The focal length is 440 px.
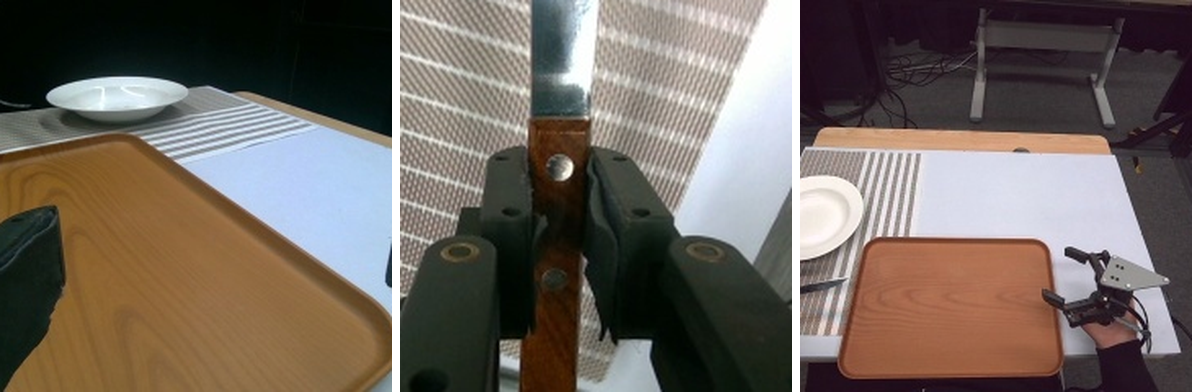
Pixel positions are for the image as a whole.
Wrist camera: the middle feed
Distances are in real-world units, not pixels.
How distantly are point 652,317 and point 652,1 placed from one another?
100 mm

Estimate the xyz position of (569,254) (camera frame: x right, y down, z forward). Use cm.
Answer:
(-0.6, 1.3, 10.0)

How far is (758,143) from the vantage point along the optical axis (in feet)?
0.511

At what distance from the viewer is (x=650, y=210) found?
82 millimetres

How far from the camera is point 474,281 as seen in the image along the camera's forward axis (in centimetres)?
6.4

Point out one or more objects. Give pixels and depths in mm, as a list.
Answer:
- knife [561,161]: 97 mm

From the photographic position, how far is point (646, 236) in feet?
0.263

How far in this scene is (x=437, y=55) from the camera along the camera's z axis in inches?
5.49

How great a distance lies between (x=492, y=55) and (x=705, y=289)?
107 mm

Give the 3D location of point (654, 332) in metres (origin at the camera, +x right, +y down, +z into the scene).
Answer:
(0.011, 0.026, 0.085)

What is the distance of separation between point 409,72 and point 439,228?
5.6 cm

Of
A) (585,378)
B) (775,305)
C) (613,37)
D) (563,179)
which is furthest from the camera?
(585,378)

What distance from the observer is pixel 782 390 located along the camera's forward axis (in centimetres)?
5.2

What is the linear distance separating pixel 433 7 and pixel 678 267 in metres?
0.116

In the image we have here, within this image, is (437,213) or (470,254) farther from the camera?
(437,213)

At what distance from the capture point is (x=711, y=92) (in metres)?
0.150

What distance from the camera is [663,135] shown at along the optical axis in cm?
15.2

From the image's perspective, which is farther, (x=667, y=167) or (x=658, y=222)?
(x=667, y=167)
